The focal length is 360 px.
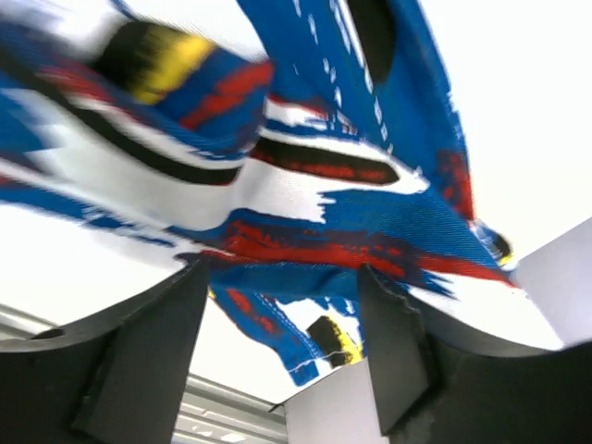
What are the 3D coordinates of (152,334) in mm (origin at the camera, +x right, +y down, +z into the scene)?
(-37, 27, 90)

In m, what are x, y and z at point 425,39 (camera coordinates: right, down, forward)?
(0.049, -0.073, 0.141)

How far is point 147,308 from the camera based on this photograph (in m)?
0.089

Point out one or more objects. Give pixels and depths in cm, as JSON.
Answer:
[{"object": "trousers", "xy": [324, 213], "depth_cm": 17.1}]

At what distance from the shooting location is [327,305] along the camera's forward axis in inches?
9.07

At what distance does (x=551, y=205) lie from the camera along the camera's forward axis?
0.687 feet

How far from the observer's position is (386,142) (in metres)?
0.164

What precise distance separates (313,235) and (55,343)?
5.02 inches

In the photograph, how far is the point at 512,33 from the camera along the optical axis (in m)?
0.147

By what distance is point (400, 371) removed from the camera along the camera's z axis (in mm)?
86

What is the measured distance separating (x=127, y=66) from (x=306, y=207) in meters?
0.091

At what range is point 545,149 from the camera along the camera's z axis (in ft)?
0.606

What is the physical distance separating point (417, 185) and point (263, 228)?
0.074 m

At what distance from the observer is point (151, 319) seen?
89 millimetres

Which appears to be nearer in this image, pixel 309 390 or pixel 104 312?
pixel 104 312

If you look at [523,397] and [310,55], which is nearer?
[523,397]

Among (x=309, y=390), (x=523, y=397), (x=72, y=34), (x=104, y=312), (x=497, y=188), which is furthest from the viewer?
(x=309, y=390)

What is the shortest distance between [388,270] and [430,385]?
0.356ft
